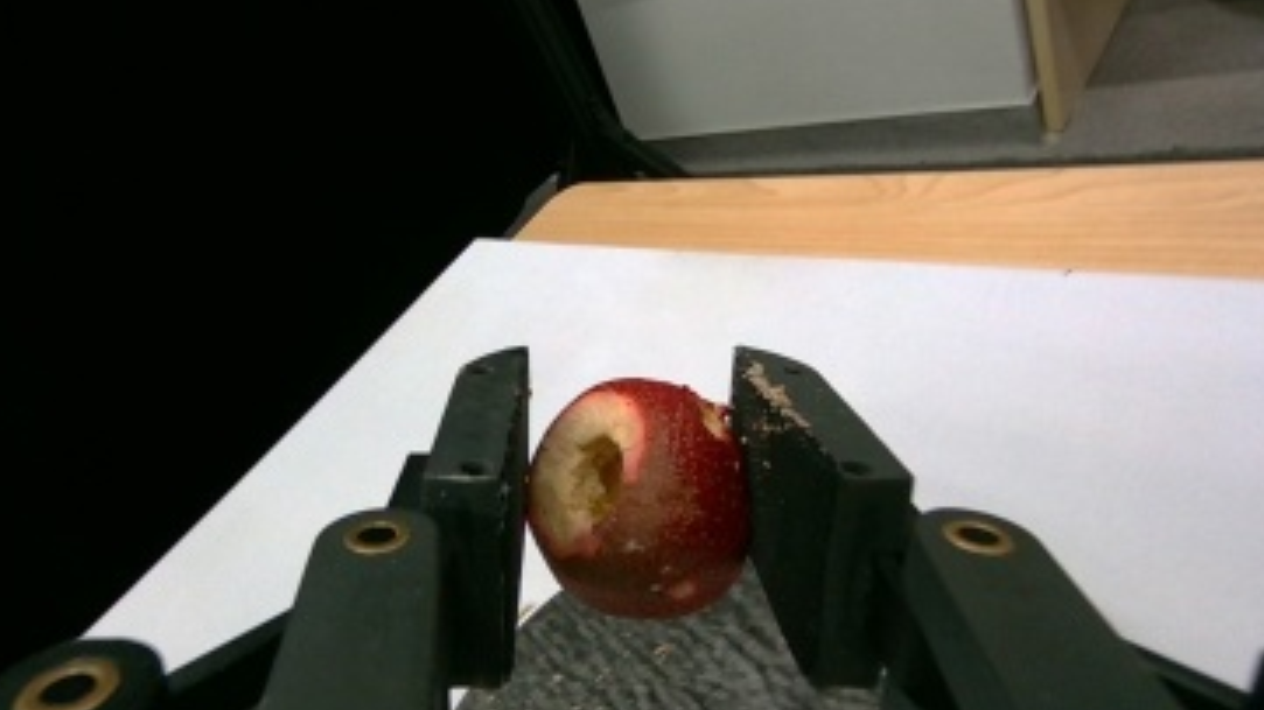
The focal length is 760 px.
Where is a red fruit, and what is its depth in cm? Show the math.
Position in the image: (639, 494)
Edge pixels: (637, 379), (637, 617)
Span in the image = 617 - 379 = 238 px
Actual span ~ 2.7 cm
Depth = focal length * actual span / span in the image = 760 * 2.7 / 238 = 8.6 cm
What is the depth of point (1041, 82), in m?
1.233
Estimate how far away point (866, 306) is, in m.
0.340
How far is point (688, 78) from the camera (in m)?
1.589
